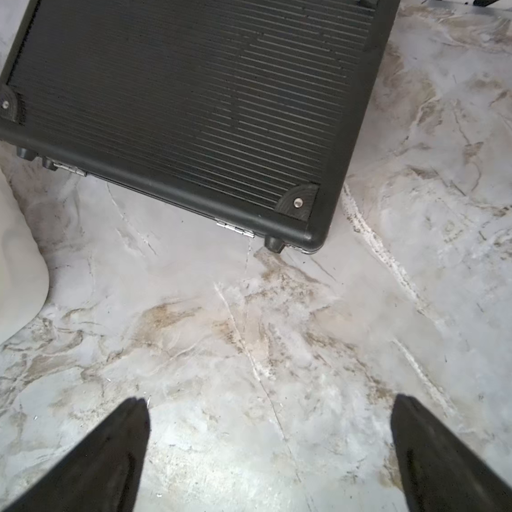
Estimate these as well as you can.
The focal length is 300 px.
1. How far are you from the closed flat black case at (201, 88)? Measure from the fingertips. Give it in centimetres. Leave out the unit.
21.2
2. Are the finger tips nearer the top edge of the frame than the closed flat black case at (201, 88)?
no
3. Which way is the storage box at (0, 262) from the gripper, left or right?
left
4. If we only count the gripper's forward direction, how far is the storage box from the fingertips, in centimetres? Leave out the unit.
13.9
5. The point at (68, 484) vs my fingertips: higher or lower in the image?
lower
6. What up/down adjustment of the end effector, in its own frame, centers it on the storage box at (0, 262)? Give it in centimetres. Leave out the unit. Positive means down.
3.2
